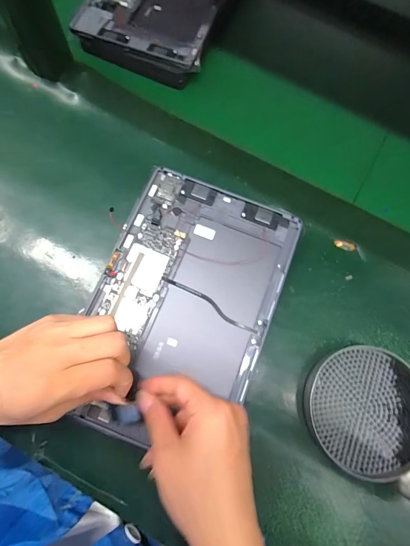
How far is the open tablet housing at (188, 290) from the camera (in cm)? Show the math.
Endpoints: (223, 189), (132, 443)
True size: about 26.1 cm
Size in the image = sqrt((223 - 132)^2 + (443 - 189)^2) = 270 px
Focal length: about 300 px
Distance = focal length * true size / size in the image = 300 * 26.1 / 270 = 29.0 cm
